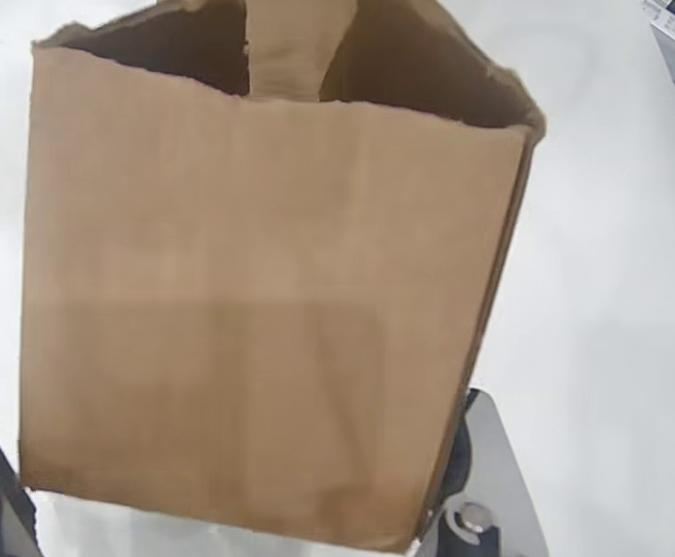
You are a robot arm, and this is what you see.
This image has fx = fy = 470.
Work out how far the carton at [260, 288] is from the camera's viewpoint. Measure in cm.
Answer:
Looks like 8.4 cm.
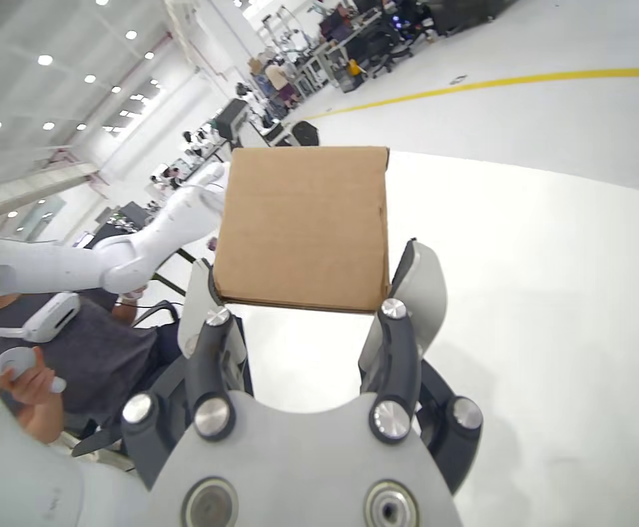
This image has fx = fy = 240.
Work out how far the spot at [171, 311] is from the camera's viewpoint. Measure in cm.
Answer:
Looks like 94.7 cm.
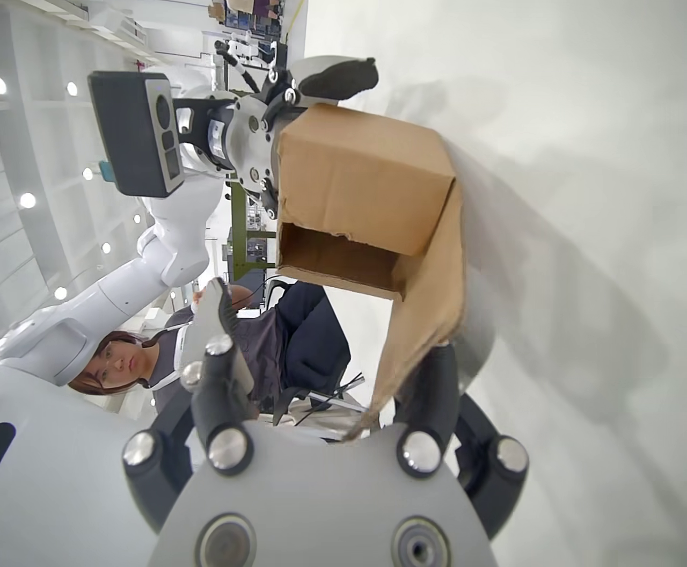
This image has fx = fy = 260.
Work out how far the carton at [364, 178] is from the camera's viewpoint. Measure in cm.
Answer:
Looks like 11.2 cm.
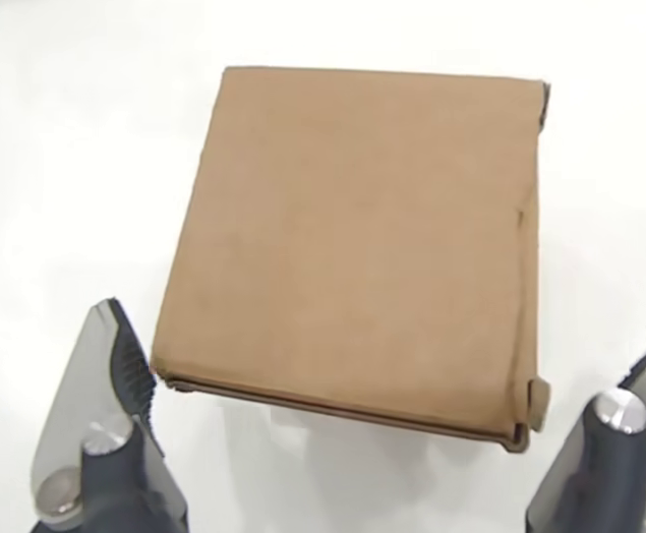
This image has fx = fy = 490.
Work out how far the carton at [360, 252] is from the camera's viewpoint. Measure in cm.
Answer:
Looks like 10.8 cm.
